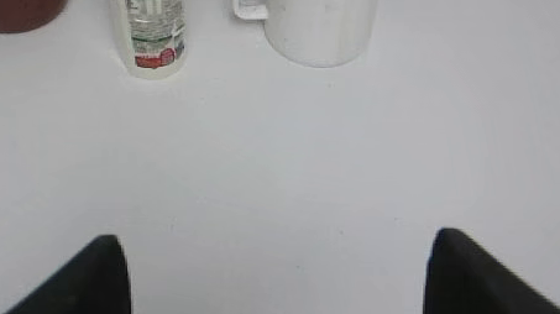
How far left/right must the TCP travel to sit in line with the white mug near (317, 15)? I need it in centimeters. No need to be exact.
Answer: Estimate: 3 cm to the right.
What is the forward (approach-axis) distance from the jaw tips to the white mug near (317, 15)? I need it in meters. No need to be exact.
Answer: Approx. 0.35 m.
